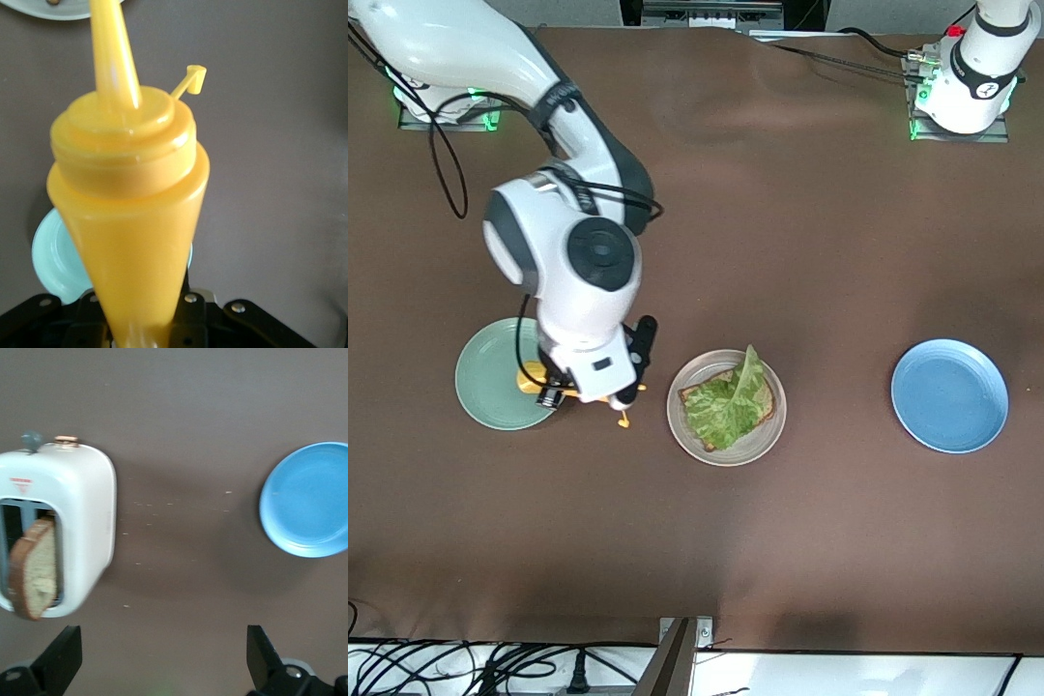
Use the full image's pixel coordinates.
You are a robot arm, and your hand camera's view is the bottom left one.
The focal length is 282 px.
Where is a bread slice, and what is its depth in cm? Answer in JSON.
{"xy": [34, 576], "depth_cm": 30.9}
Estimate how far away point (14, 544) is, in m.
0.360
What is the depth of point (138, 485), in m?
0.483
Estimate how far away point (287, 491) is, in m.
0.473
